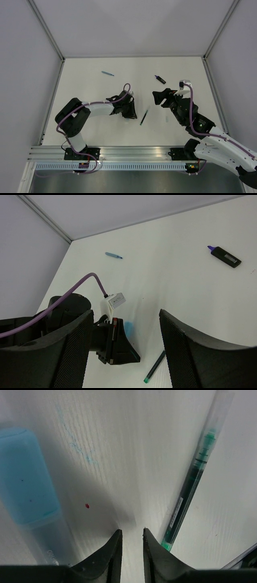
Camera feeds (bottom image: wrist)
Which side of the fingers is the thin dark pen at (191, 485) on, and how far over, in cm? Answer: Right by 5.1 cm
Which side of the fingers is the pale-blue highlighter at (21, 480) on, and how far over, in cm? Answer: Left by 4.7 cm
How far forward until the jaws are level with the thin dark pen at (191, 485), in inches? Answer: Approximately 1.5 in
